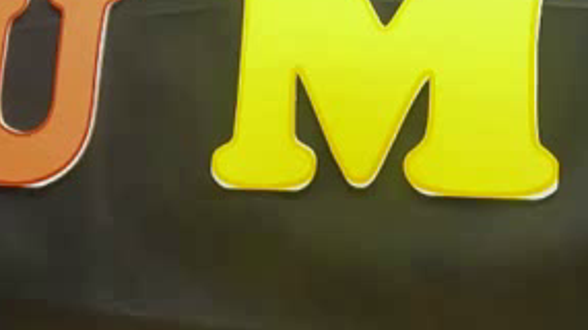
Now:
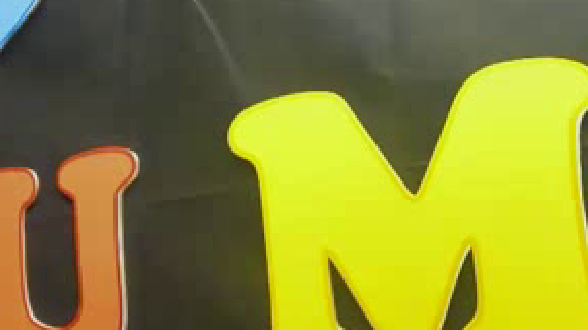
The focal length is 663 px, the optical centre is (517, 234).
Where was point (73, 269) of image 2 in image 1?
[50, 76]
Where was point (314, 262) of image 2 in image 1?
[283, 78]
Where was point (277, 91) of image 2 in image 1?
out of view
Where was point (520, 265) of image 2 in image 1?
[471, 101]
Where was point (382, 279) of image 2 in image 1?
[343, 98]
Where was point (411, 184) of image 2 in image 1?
[384, 16]
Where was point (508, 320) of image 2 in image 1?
[452, 149]
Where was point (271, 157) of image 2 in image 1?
out of view
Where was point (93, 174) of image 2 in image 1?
out of view
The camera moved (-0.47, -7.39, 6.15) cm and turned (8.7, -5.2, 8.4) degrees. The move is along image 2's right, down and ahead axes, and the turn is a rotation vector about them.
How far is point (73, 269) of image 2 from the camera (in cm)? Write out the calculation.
Match in image 1: (50, 76)
Lens distortion: too large to triangulate
Estimated depth ≈ 65.2 cm
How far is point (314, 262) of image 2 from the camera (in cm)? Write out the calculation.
Match in image 1: (283, 78)
Lens distortion: too large to triangulate
Estimated depth ≈ 61.8 cm
